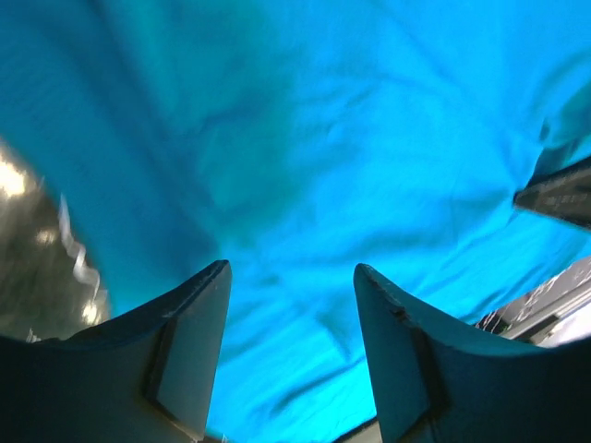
| point (511, 58) distance from viewpoint | 169mm |
| point (553, 318) ↔ point (300, 271) distance | 590mm |
| point (50, 312) distance from lens | 131mm |
